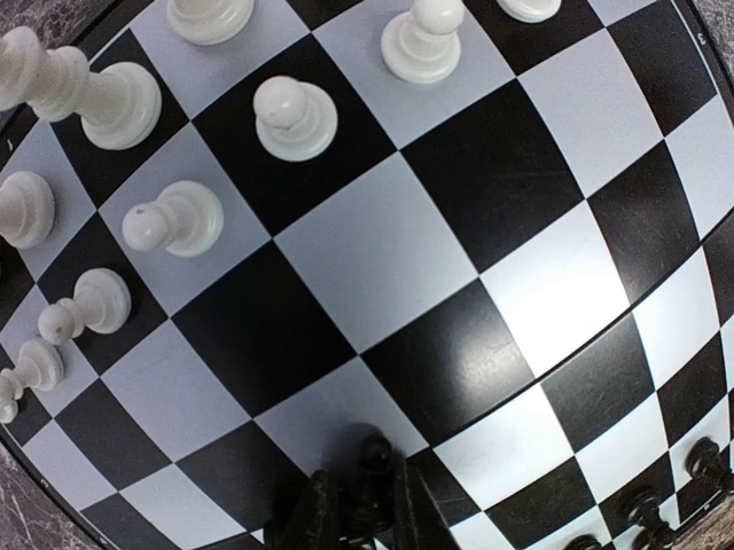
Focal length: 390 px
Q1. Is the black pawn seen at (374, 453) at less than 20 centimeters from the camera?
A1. Yep

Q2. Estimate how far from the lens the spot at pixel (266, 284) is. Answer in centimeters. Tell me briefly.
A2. I'd estimate 8.3 centimeters.

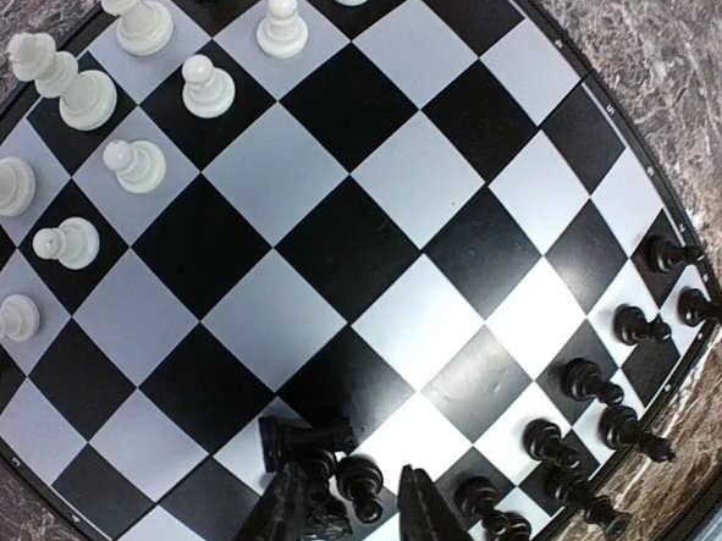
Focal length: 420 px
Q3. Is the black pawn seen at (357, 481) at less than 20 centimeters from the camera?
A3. Yep

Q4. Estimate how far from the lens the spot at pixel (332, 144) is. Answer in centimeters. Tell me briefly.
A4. I'd estimate 12.2 centimeters.

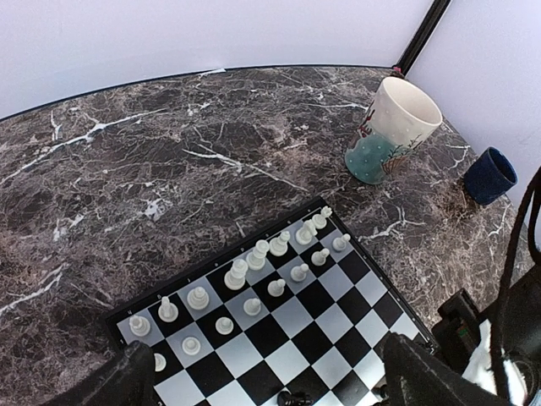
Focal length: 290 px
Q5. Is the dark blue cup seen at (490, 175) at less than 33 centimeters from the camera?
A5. Nope

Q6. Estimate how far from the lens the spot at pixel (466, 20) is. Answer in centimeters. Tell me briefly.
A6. I'd estimate 52.9 centimeters.

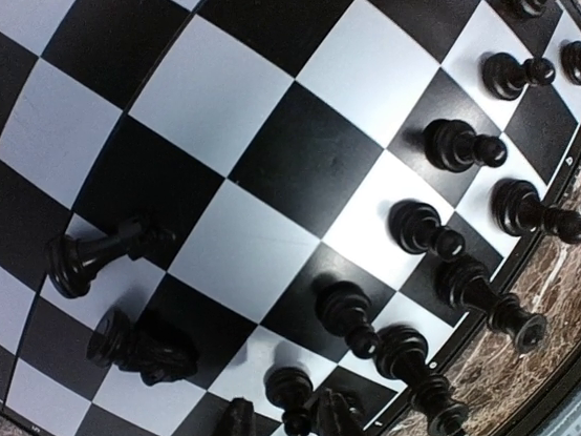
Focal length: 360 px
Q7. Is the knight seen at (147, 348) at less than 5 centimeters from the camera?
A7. Nope

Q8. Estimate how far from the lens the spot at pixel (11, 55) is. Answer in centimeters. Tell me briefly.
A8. I'd estimate 7.4 centimeters.

